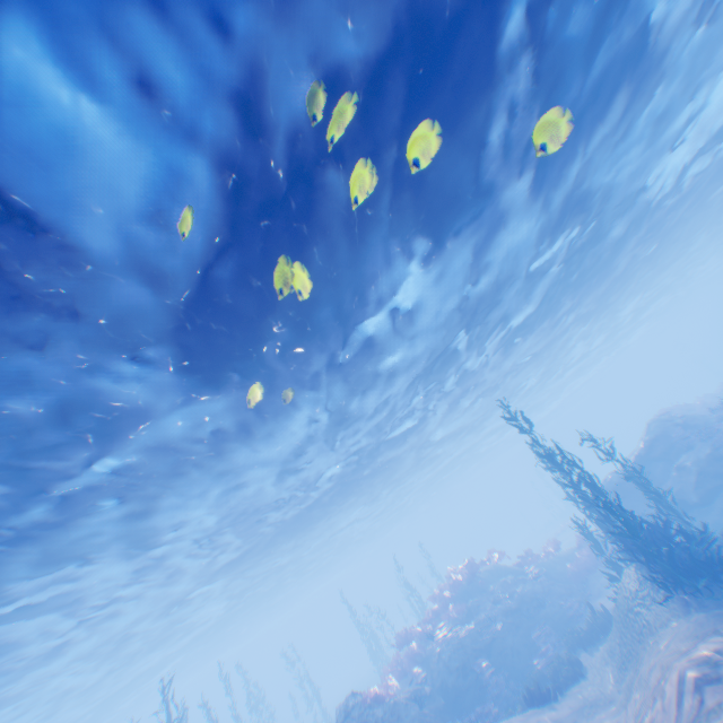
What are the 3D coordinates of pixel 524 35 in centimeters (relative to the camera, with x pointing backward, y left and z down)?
(-772, -349, -696)

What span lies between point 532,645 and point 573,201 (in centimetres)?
1980

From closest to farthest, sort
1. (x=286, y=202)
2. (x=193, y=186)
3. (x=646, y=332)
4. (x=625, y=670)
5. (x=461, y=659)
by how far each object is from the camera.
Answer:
1. (x=193, y=186)
2. (x=286, y=202)
3. (x=625, y=670)
4. (x=461, y=659)
5. (x=646, y=332)

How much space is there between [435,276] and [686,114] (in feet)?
39.7

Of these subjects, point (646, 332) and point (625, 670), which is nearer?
point (625, 670)

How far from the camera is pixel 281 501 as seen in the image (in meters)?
20.8

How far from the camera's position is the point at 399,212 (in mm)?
9461

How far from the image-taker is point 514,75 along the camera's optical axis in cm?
831

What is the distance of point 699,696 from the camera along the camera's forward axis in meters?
5.19

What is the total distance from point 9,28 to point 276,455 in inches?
565

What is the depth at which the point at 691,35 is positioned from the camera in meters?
10.8

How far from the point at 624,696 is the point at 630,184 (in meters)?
18.3

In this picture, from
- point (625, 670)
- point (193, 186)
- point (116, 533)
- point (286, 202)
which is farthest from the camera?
point (116, 533)

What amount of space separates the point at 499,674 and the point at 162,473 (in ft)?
52.4

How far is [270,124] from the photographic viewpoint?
6.28 metres

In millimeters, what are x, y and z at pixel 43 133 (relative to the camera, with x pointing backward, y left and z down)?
(-4844, 4261, -3050)

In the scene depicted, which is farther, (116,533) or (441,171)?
(116,533)

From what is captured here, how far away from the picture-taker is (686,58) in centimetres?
1141

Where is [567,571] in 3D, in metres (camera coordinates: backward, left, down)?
(-21.19, -12.08, 12.28)

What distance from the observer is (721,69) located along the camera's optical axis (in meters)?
13.0

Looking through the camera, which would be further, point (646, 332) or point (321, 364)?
point (646, 332)

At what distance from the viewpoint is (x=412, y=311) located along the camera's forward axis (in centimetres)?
1347

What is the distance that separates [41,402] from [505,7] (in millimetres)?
12439
